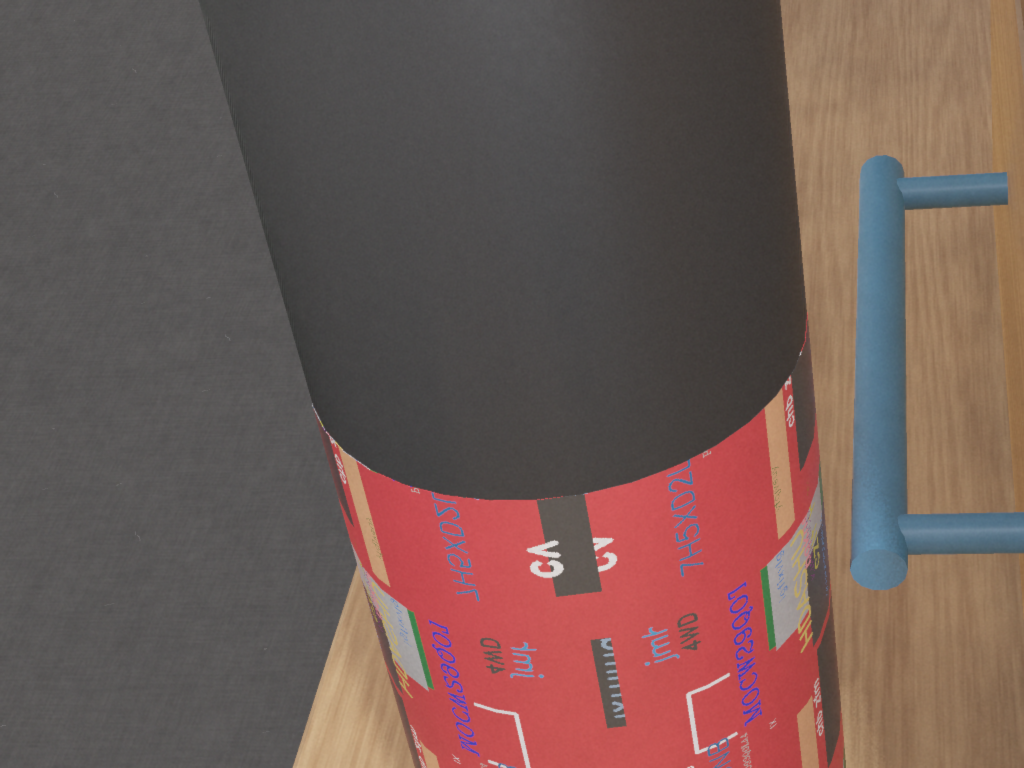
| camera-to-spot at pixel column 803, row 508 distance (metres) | 0.337 |
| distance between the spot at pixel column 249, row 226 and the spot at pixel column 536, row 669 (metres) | 2.047 |
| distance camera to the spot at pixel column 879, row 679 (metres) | 0.471 |
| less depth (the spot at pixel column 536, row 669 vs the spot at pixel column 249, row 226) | spot at pixel column 536, row 669 |
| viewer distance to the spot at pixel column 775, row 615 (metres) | 0.339 |
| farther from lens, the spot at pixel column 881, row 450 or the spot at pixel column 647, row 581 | spot at pixel column 881, row 450 |
